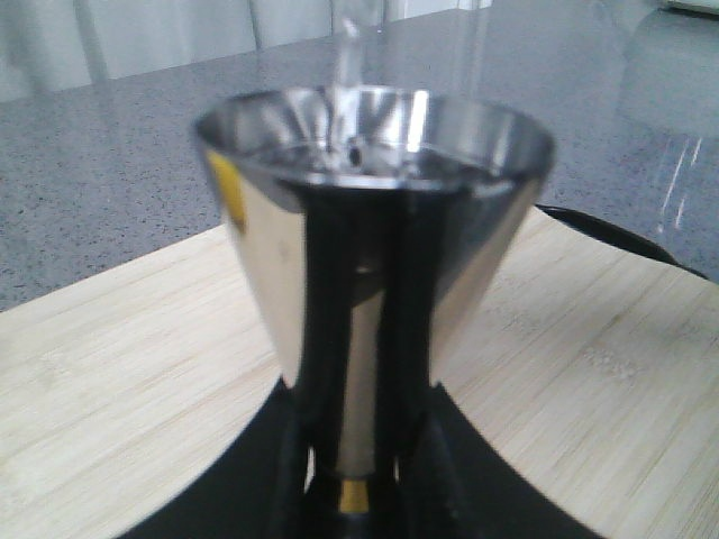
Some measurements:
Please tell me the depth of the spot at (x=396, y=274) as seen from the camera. 7.0cm
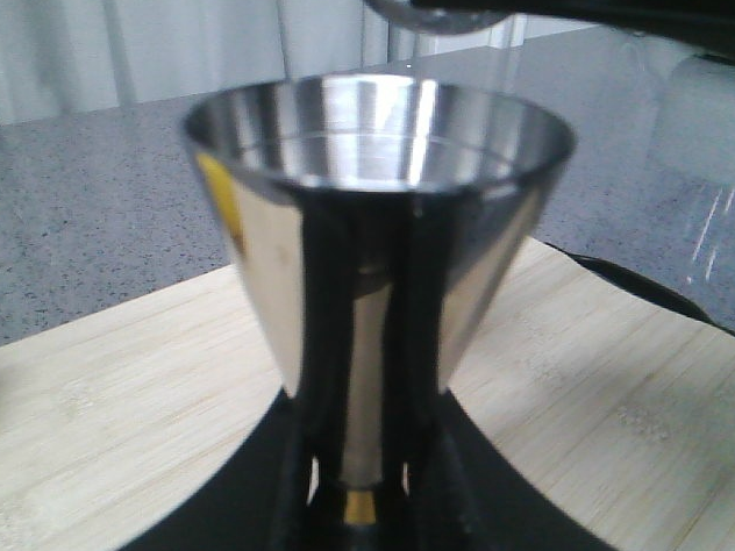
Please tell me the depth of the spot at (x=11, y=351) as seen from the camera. 24.0cm
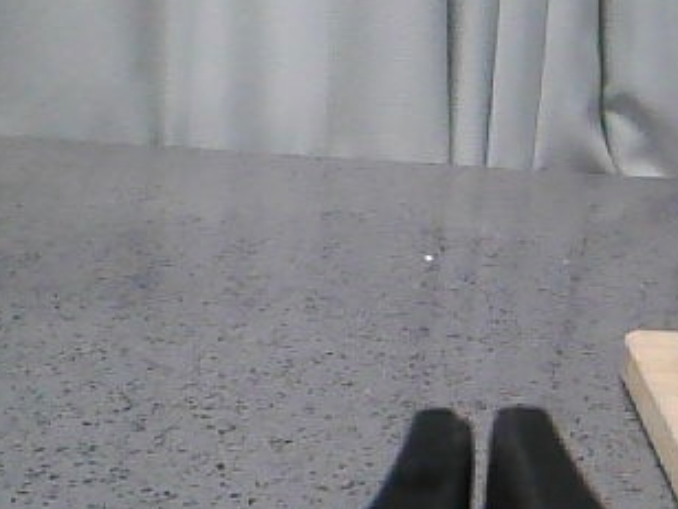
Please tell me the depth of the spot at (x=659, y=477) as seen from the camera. 35.7cm
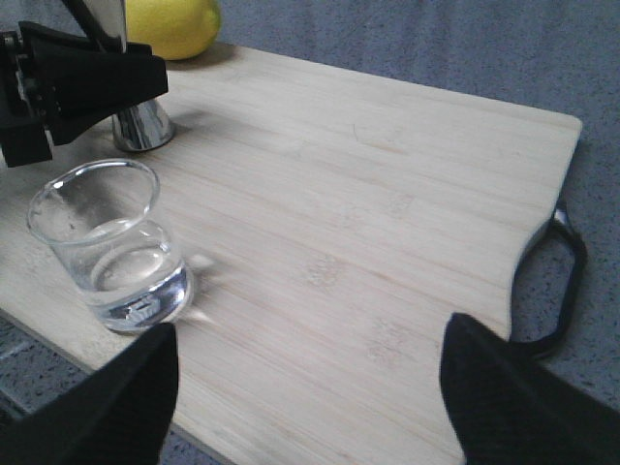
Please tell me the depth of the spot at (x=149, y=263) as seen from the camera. 20.4cm
